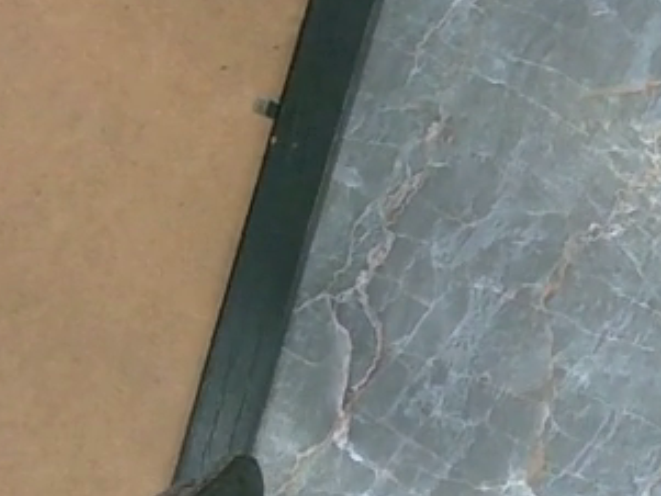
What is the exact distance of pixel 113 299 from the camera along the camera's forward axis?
0.257m

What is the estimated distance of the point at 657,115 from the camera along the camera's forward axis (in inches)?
9.70

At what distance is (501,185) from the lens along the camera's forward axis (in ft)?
0.823

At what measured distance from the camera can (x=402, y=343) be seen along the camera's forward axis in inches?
10.03

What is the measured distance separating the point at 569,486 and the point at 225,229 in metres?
0.115

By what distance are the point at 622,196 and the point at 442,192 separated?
4.8cm

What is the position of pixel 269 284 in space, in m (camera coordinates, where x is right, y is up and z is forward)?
(-0.015, -0.010, 0.253)

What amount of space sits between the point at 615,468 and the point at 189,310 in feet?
0.398

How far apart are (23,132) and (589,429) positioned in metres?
0.164

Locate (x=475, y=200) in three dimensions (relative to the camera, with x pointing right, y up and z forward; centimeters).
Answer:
(3.9, 1.3, 25.2)

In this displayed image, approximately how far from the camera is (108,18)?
25.5cm

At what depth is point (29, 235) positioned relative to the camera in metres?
0.260

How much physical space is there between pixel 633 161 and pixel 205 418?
131 millimetres

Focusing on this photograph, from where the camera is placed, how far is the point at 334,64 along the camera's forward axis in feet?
0.818

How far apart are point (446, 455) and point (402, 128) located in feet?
0.289

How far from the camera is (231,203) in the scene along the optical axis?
9.96 inches

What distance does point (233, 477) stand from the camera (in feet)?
0.445

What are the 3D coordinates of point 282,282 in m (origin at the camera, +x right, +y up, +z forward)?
(-0.011, -0.009, 0.253)
